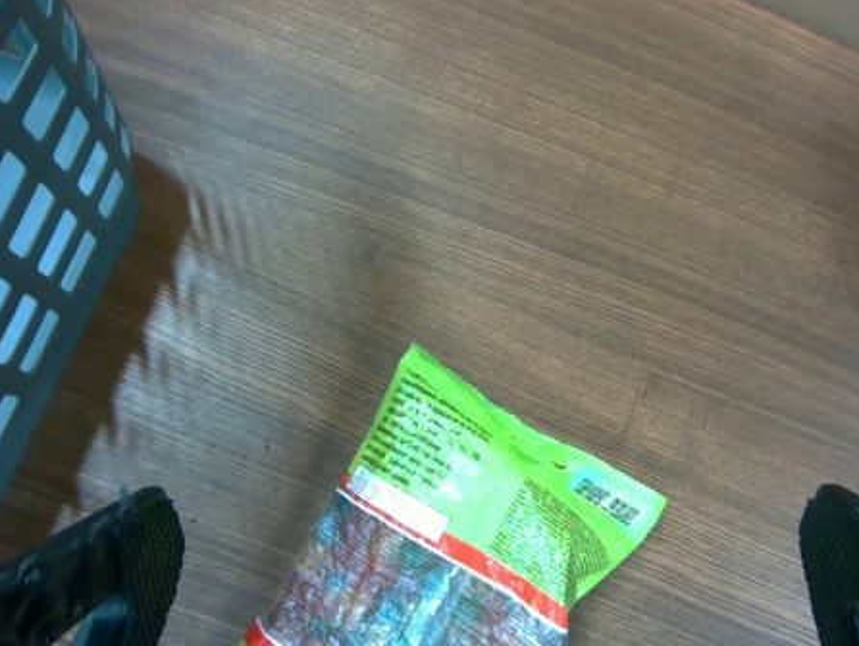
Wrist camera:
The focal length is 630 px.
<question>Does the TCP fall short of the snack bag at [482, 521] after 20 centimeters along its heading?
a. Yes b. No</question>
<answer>b</answer>
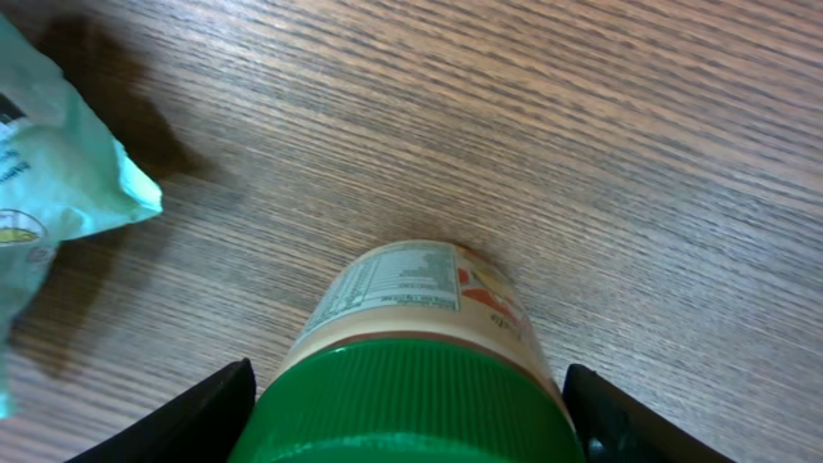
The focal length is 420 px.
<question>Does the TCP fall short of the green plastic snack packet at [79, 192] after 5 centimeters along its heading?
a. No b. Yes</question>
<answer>a</answer>
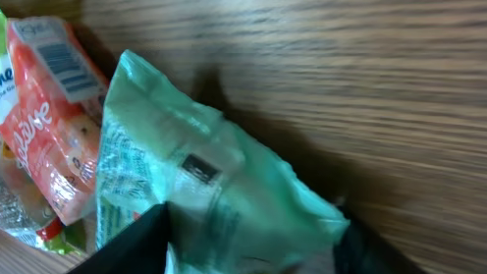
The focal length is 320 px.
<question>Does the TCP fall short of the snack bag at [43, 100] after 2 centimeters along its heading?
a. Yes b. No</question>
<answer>a</answer>
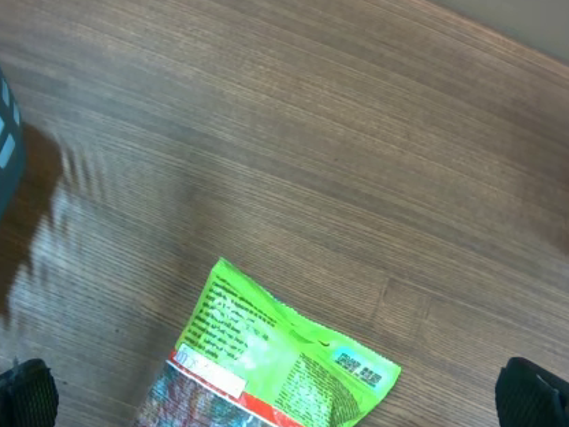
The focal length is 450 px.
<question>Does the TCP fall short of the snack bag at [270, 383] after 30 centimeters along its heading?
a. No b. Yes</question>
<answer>a</answer>
